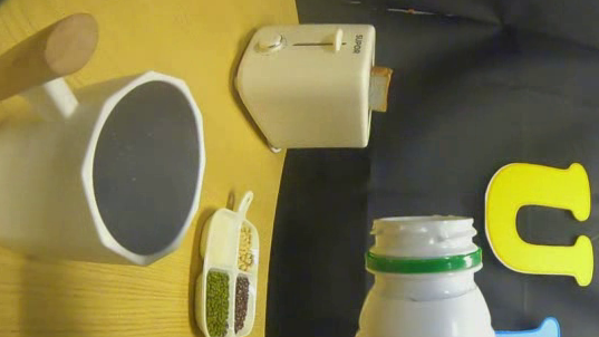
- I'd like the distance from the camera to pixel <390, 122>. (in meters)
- Approximately 0.950 meters
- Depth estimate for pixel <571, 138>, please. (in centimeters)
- Approximately 87.3 centimeters
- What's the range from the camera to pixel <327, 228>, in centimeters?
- Approximately 82.8 centimeters
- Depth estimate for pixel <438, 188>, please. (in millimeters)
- Approximately 841 millimeters
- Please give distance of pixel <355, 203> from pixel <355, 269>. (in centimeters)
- Approximately 17.6 centimeters
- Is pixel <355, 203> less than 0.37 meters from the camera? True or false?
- False
